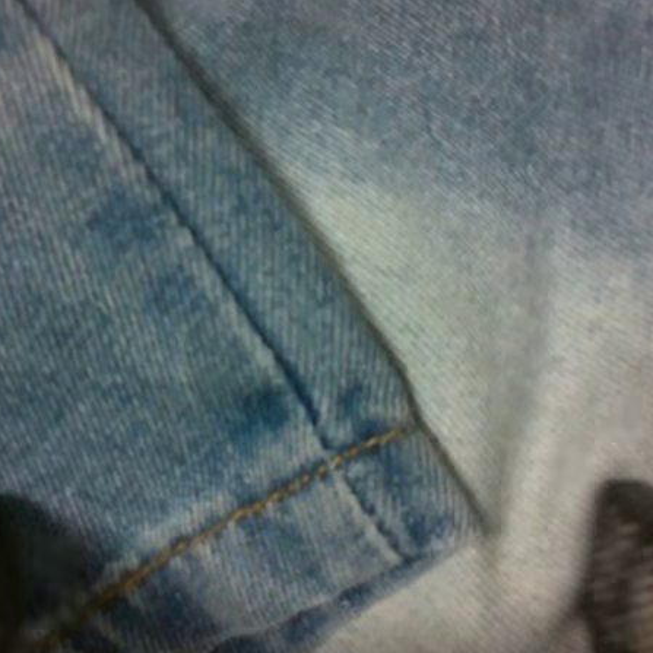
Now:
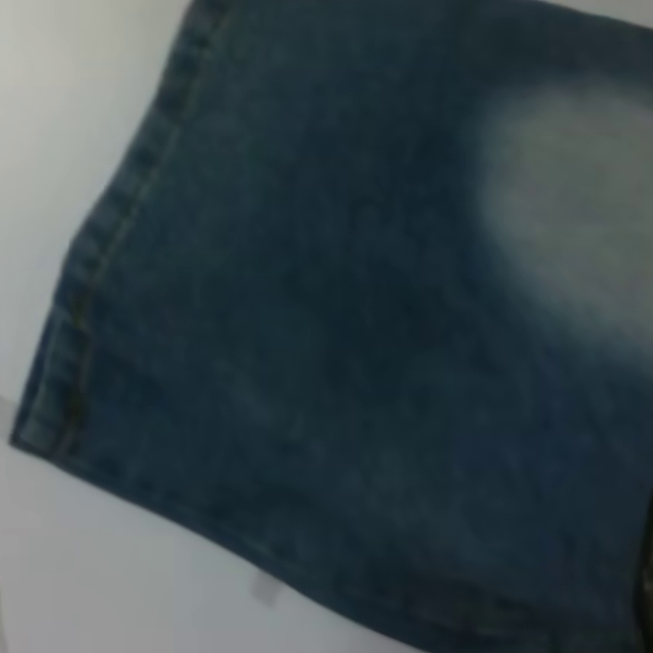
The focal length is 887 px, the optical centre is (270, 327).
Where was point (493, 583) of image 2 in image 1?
out of view
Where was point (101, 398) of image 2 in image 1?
out of view
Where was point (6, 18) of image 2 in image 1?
out of view
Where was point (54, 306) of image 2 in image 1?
out of view
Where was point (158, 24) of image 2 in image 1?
out of view
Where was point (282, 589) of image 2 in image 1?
out of view
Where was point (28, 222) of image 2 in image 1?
out of view
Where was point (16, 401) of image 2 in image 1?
out of view
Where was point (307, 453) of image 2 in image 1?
out of view
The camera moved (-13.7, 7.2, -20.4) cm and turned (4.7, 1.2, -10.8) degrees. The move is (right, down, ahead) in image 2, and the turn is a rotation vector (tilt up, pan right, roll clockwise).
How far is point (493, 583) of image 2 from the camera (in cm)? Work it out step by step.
Same point in image 1: out of view, so can't triangulate
Depth by eye ≈ 33.6 cm
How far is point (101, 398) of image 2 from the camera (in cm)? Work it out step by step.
Same point in image 1: out of view, so can't triangulate
Depth by eye ≈ 34.4 cm
